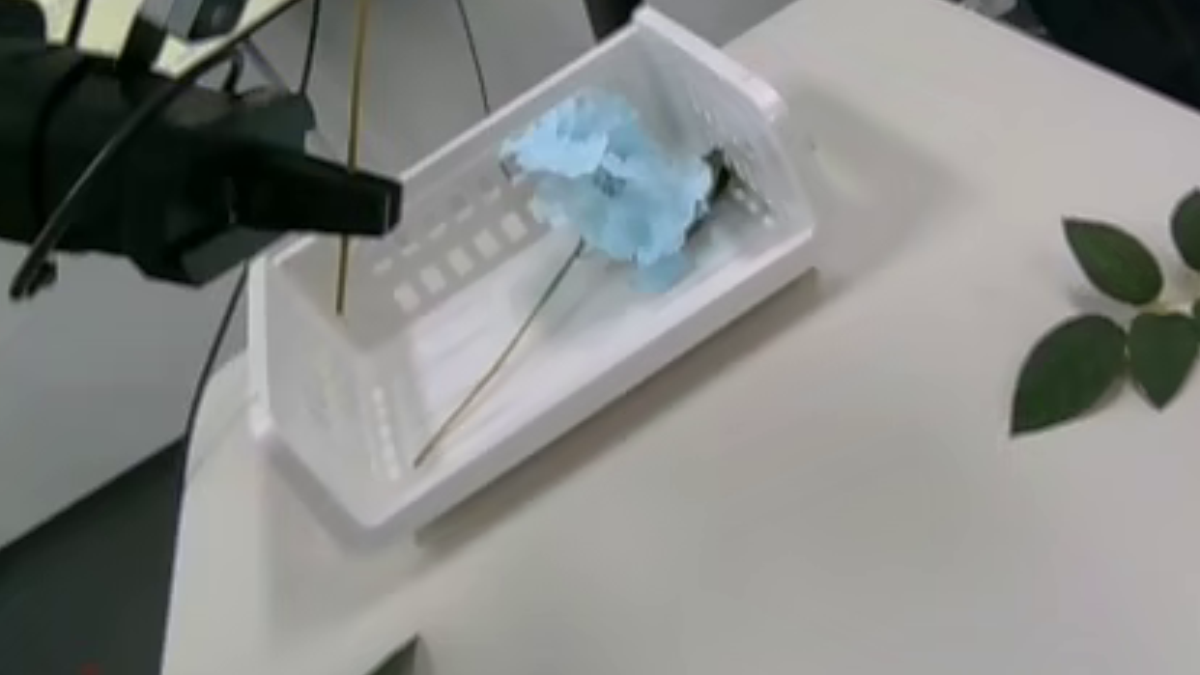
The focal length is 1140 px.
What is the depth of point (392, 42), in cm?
228.1
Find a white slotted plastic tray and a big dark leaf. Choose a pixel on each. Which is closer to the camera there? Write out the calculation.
White slotted plastic tray: pixel (355, 412), depth ≈ 79.1 cm
Big dark leaf: pixel (1076, 369), depth ≈ 54.8 cm
Depths: 54.8 < 79.1
Closer: big dark leaf
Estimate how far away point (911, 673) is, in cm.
47.7
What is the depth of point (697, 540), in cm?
59.4
